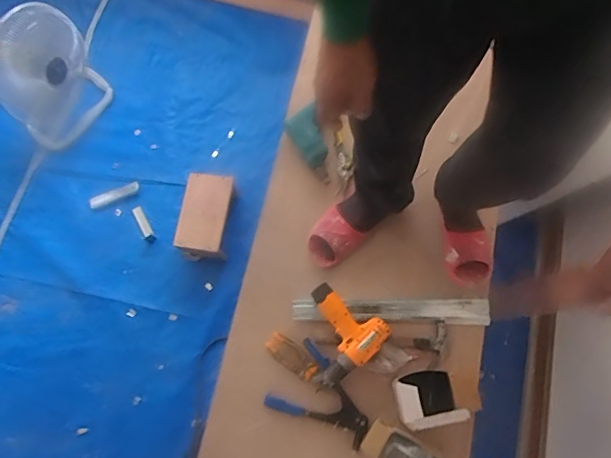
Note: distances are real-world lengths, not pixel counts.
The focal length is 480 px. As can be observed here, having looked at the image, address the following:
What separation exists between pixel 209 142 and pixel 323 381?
119.4 centimetres

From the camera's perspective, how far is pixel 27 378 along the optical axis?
5.511 ft

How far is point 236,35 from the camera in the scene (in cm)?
208.5

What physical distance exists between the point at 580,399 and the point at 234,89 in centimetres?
165.4

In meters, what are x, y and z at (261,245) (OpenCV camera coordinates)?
(-0.114, 0.044, 1.236)

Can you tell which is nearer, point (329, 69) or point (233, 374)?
point (329, 69)

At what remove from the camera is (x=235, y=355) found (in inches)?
44.01

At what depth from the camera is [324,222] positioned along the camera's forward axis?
119.9 centimetres

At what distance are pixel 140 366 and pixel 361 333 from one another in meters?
0.999

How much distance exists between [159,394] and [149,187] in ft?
2.581

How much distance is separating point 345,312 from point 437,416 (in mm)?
292

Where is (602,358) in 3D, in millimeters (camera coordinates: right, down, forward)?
(864, 377, 1392)

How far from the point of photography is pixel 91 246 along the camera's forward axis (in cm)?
185.2

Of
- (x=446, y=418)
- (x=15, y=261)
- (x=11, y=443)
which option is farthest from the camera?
(x=15, y=261)

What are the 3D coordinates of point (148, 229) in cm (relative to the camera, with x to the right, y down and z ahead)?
(-60.8, 0.1, 185.3)

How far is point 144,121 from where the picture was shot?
6.597ft

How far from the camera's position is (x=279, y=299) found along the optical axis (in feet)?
3.925

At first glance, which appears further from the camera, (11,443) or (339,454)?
(11,443)

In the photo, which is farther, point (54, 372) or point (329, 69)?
point (54, 372)

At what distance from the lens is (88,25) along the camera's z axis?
2049 millimetres

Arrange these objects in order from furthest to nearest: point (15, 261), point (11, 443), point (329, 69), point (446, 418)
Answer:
point (15, 261), point (11, 443), point (446, 418), point (329, 69)

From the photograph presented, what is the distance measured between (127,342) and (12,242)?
61.4 cm

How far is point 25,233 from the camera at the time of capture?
6.115 feet
